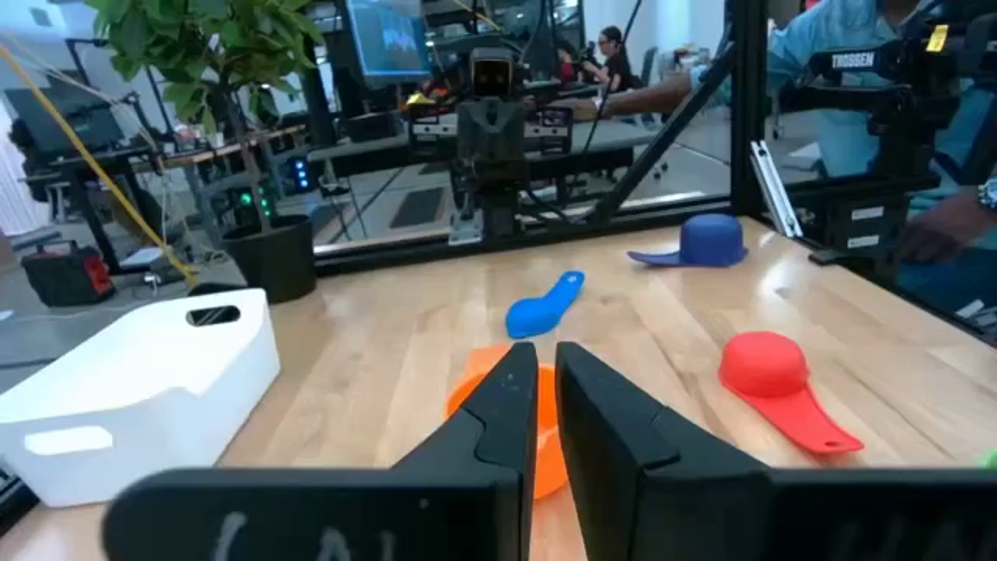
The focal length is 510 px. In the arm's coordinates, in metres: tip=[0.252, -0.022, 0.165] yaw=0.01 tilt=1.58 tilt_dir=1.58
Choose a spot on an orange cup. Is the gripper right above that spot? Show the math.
Orange cup: pixel (546, 480)
Where the gripper would land: below the picture
Error right in the picture ≈ -0.009 m
Error up in the picture ≈ 0.152 m
Picture right, in the arm's axes = (cos(yaw), sin(yaw)) = (cos(0.01), sin(0.01)) = (1.000, 0.010)
Picture up, in the arm's axes = (-sin(yaw), cos(yaw)) = (-0.010, 1.000)
Move = error right · picture right + error up · picture up = -0.009 · (1.000, 0.010) + 0.152 · (-0.010, 1.000) = (-0.011, 0.152) m
New position = tip + move = (0.252, -0.022) + (-0.011, 0.152) = (0.241, 0.130) m
Distance to move = √((-0.011)² + 0.152²) = 0.152 m
Lined up (within 0.02 m)? 0.152 ≥ 0.02, so no
